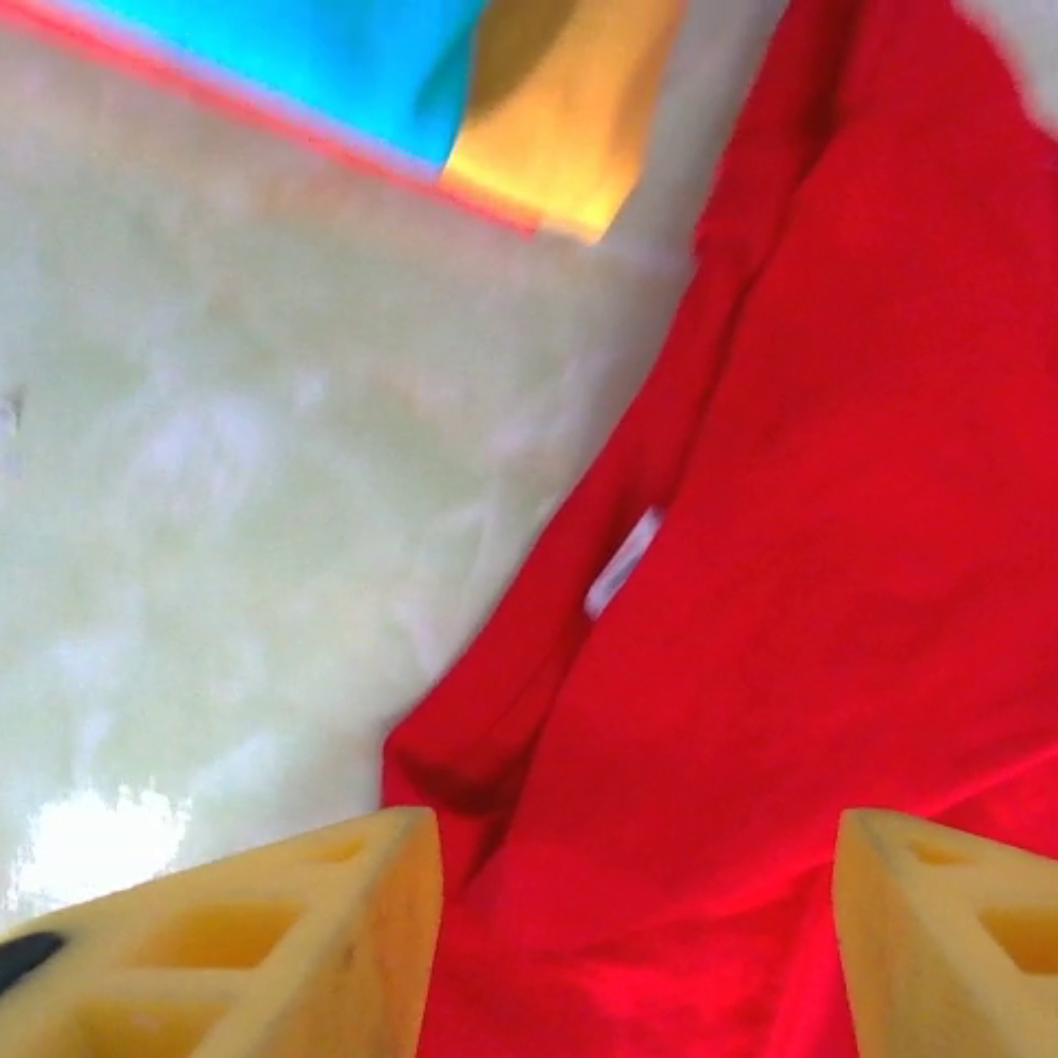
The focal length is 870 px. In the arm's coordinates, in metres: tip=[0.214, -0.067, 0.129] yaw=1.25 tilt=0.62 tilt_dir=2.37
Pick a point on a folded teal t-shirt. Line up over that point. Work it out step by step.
Folded teal t-shirt: at (296, 45)
Spot straight below the gripper: (496, 670)
Gap right in the picture ≈ -0.043 m
Gap up in the picture ≈ 0.109 m
Picture right, in the arm's axes = (cos(yaw), sin(yaw)) = (cos(1.25), sin(1.25)) = (0.315, 0.949)
Picture up, in the arm's axes = (-sin(yaw), cos(yaw)) = (-0.949, 0.315)
Move = gap right × picture right + gap up × picture up = -0.043 × (0.315, 0.949) + 0.109 × (-0.949, 0.315) = (-0.117, -0.006) m
Goal = tip + move = (0.214, -0.067) + (-0.117, -0.006) = (0.097, -0.073) m
Length of the move = √((-0.117)² + (-0.006)²) = 0.117 m
Lined up to begin with (within 0.02 m)? 0.117 ≥ 0.02, so no
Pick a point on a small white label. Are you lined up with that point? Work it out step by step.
Small white label: at (622, 563)
Spot straight below the gripper: (496, 670)
Gap right in the picture ≈ 0.027 m
Gap up in the picture ≈ 0.026 m
Picture right, in the arm's axes = (cos(yaw), sin(yaw)) = (cos(1.25), sin(1.25)) = (0.315, 0.949)
Picture up, in the arm's axes = (-sin(yaw), cos(yaw)) = (-0.949, 0.315)
Move = gap right × picture right + gap up × picture up = 0.027 × (0.315, 0.949) + 0.026 × (-0.949, 0.315) = (-0.016, 0.034) m
Goal = tip + move = (0.214, -0.067) + (-0.016, 0.034) = (0.198, -0.033) m
Length of the move = √((-0.016)² + 0.034²) = 0.038 m
Lined up (within 0.02 m)? 0.038 ≥ 0.02, so no
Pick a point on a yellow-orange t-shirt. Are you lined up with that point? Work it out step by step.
Yellow-orange t-shirt: at (560, 111)
Spot straight below the gripper: (496, 670)
Gap right in the picture ≈ 0.005 m
Gap up in the picture ≈ 0.115 m
Picture right, in the arm's axes = (cos(yaw), sin(yaw)) = (cos(1.25), sin(1.25)) = (0.315, 0.949)
Picture up, in the arm's axes = (-sin(yaw), cos(yaw)) = (-0.949, 0.315)
Move = gap right × picture right + gap up × picture up = 0.005 × (0.315, 0.949) + 0.115 × (-0.949, 0.315) = (-0.108, 0.041) m
Goal = tip + move = (0.214, -0.067) + (-0.108, 0.041) = (0.106, -0.026) m
Length of the move = √((-0.108)² + 0.041²) = 0.116 m
Lined up (within 0.02 m)? 0.116 ≥ 0.02, so no
